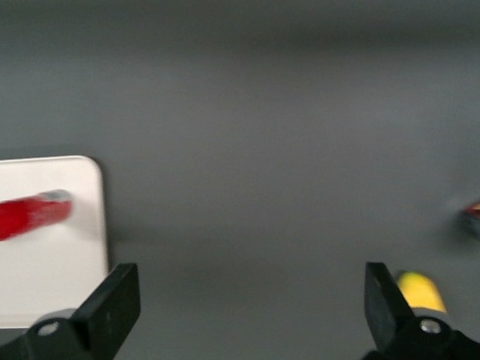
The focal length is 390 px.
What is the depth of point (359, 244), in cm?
56.0
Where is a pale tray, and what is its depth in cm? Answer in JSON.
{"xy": [37, 277], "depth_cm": 60.7}
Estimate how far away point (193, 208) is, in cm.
58.2
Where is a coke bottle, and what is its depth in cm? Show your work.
Location: (9, 219)
Endpoints: (5, 202), (14, 236)
Size in the image = √((14 − 5)² + (236 − 202)²) = 35 px
True size ≈ 4.6 cm
Depth = focal length × true size ÷ size in the image = 390 × 4.6 ÷ 35 = 51.3 cm
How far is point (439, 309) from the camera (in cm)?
51.0
